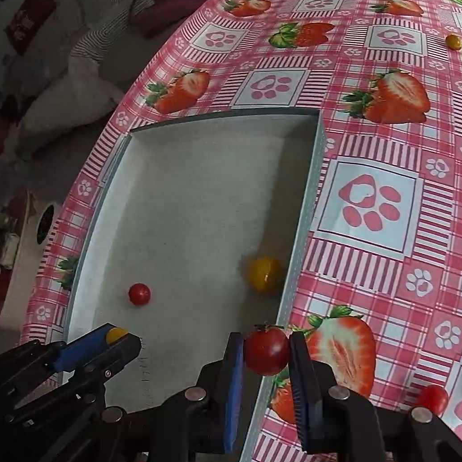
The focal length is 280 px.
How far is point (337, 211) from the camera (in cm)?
19.1
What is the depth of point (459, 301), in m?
0.148
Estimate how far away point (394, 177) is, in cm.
18.2
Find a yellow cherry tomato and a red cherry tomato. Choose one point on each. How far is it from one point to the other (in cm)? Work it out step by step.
Yellow cherry tomato: at (116, 334), depth ≈ 17.6 cm
Red cherry tomato: at (266, 350), depth ≈ 11.0 cm
Offset in the image plane ≈ 10.9 cm
Depth offset = 17.6 − 11.0 = 6.6 cm
Straight-line distance = √(offset in the image plane² + depth offset²) = √(10.9² + 6.6²) = 12.7 cm
